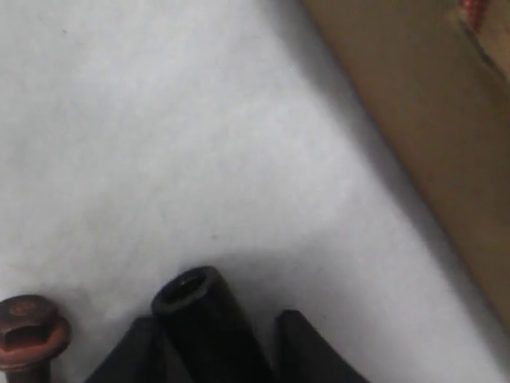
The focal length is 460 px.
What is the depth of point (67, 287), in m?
0.119
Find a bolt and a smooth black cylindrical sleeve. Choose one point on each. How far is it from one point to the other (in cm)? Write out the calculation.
Bolt: pixel (26, 333), depth ~ 10.6 cm
Smooth black cylindrical sleeve: pixel (204, 322), depth ~ 10.1 cm
Offset across the image ~ 4.1 cm
Depth offset = 10.6 - 10.1 = 0.5 cm
Distance = sqrt(offset across the image**2 + depth offset**2) = sqrt(4.1**2 + 0.5**2) = 4.1 cm
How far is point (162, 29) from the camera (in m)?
0.105
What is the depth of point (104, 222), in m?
0.115
